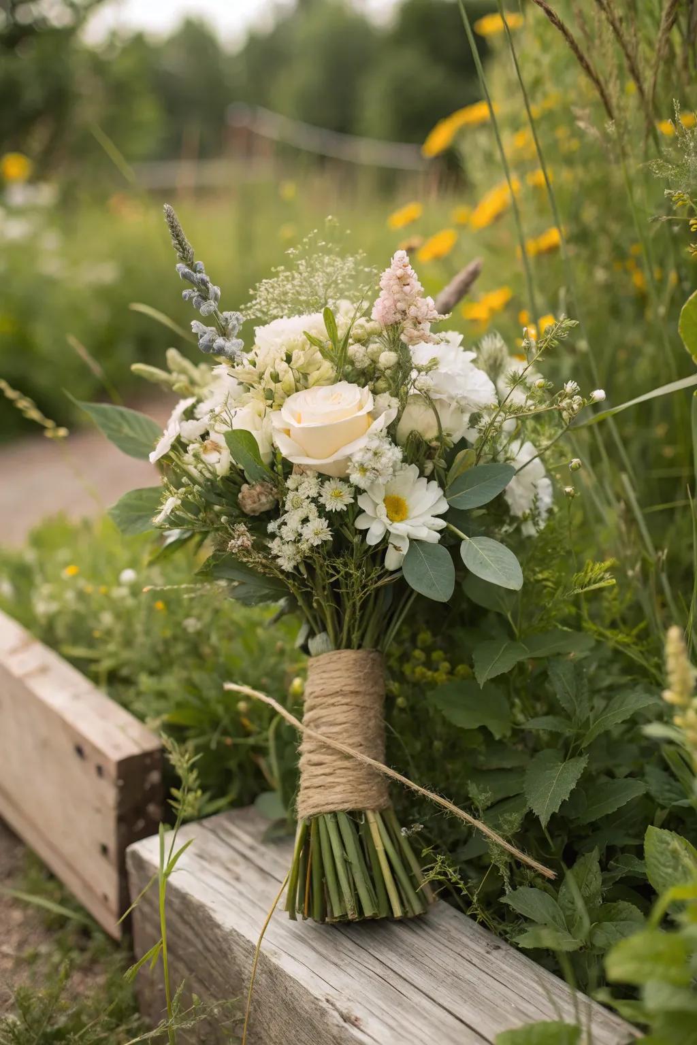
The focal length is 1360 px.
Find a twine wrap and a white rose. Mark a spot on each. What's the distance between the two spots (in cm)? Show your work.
Twine wrap: at (346, 723), depth ≈ 77.9 cm
White rose: at (327, 425), depth ≈ 70.8 cm
Offset in the image plane ≈ 16.6 cm
Depth offset = 77.9 - 70.8 = 7.1 cm
Straight-line distance = sqrt(offset in the image plane^2 + depth offset^2) = sqrt(16.6^2 + 7.1^2) = 18.1 cm
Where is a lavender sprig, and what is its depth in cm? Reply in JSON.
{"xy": [204, 296], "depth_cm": 73.6}
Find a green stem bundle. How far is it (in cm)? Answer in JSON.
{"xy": [354, 869], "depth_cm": 75.8}
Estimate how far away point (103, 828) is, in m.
0.95
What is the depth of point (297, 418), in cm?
72.1
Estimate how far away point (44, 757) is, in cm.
103.5
